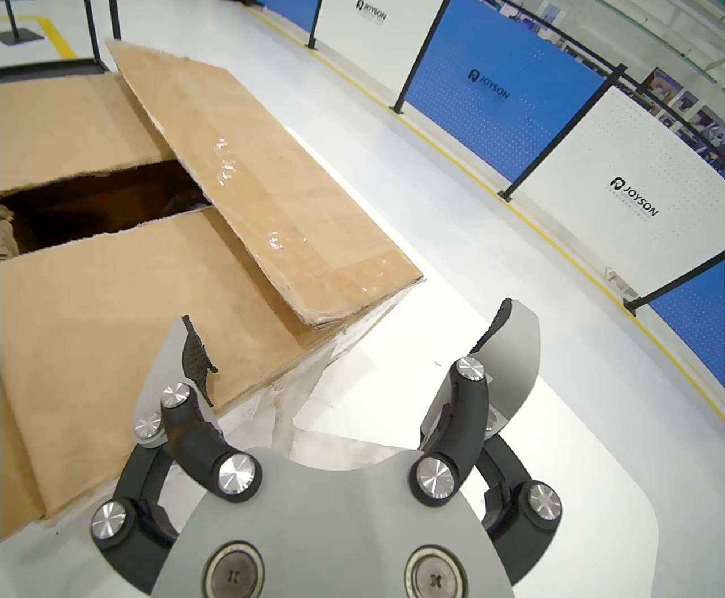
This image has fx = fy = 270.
distance camera the surface at (x=558, y=295)
Answer in metres.
About 1.76 metres from the camera.
Which of the surface at (x=527, y=180) or the surface at (x=610, y=187) is the shorter distance from the camera?
The surface at (x=610, y=187) is closest.
Given 4 metres, is the surface at (x=476, y=187) nearer the camera than that? Reply YES or NO.
YES
At what distance from the camera does the surface at (x=467, y=219) appear? Answer in metres.
It's 1.90 metres away.
